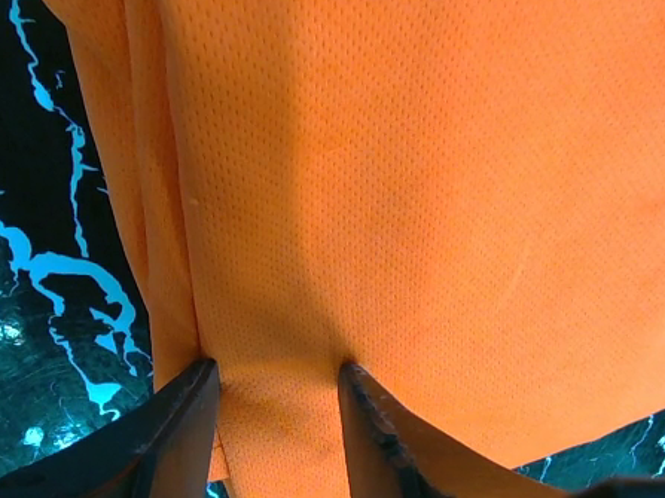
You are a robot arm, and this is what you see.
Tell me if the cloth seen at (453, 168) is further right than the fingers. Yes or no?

Yes.

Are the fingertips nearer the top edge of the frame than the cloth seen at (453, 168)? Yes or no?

No.

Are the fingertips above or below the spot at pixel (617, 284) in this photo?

Below.

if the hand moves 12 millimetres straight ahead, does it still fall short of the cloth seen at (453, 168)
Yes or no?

Yes.

